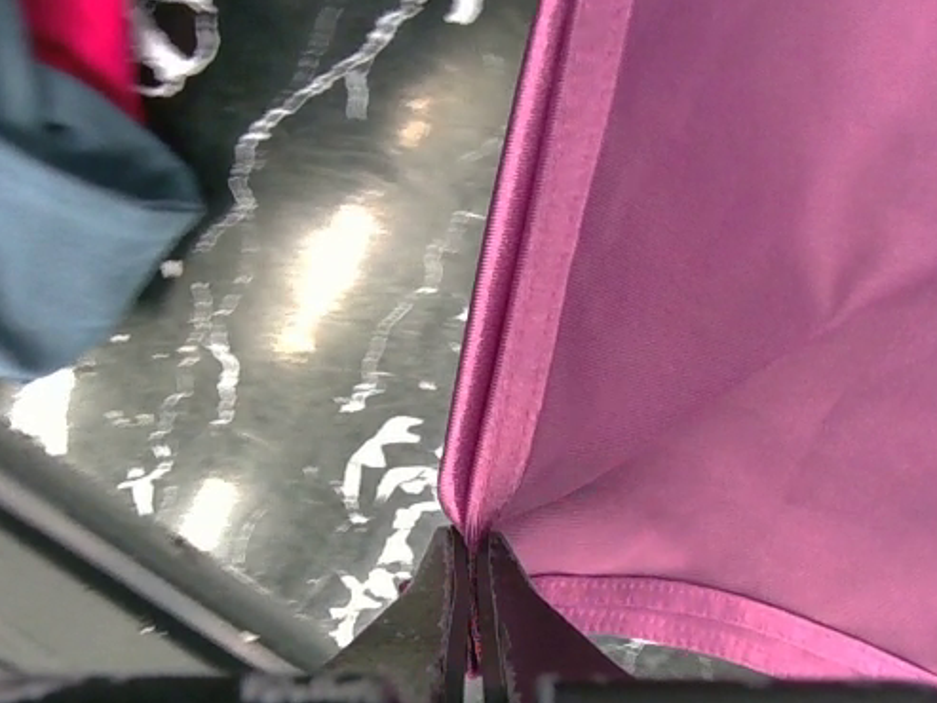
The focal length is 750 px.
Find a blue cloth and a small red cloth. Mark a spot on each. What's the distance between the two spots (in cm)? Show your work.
Blue cloth: pixel (25, 204), depth ≈ 16.0 cm
Small red cloth: pixel (80, 21), depth ≈ 16.4 cm
Difference in the image plane ≈ 4.3 cm
Depth difference = 16.4 - 16.0 = 0.4 cm
Total distance = √(difference in the image plane² + depth difference²) = √(4.3² + 0.4²) = 4.3 cm
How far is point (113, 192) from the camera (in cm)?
16.9
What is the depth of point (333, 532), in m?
0.23
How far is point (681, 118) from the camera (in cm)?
15.3
